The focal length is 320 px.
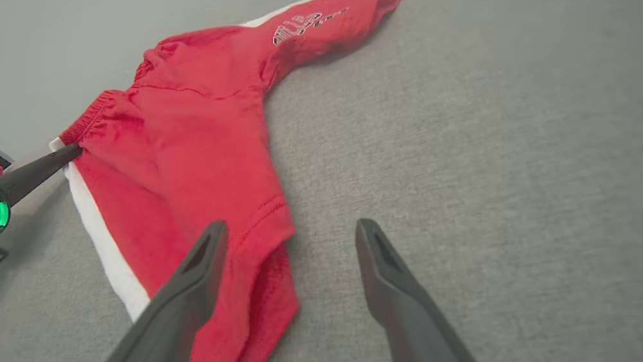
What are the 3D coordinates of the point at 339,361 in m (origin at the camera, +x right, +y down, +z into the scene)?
(0.006, 0.063, 0.113)

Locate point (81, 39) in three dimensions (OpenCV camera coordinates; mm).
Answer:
(-512, -303, 610)

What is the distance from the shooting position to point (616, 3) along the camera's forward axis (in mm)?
158

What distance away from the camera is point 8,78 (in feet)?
2.124

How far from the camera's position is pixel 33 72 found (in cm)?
64.8

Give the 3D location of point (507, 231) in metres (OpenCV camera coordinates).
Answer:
(0.064, 0.017, 0.116)

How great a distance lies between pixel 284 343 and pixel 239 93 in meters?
0.158

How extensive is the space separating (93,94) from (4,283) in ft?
2.100

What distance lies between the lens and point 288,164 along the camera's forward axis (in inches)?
6.69

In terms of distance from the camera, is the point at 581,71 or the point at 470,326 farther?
the point at 581,71

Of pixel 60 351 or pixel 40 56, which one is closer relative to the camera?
pixel 60 351

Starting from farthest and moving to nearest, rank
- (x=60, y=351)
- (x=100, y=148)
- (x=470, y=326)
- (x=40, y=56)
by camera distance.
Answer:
(x=40, y=56) → (x=100, y=148) → (x=60, y=351) → (x=470, y=326)

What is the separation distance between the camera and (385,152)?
0.498ft

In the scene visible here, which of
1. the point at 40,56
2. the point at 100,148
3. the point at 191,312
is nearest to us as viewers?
the point at 191,312

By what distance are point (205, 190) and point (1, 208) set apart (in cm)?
20.9

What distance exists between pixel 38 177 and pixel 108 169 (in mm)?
76

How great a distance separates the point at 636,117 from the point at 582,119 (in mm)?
16

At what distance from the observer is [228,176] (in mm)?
154

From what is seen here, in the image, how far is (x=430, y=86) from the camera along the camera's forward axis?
0.167 metres

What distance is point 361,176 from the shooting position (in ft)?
0.487

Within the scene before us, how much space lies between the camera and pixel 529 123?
0.444ft

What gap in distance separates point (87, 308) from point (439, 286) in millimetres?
190
